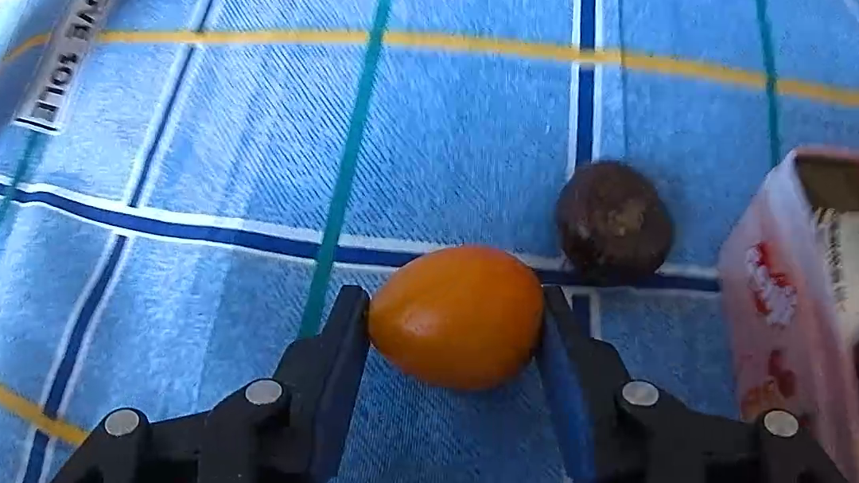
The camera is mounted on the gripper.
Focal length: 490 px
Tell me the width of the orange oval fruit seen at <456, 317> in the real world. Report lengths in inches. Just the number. 1.5
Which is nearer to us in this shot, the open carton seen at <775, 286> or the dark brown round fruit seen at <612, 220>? open carton
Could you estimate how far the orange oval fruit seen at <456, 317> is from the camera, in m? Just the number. 0.097
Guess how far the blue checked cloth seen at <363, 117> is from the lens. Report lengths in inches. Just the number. 6.5
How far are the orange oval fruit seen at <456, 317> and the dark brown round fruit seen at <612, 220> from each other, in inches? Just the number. 2.3
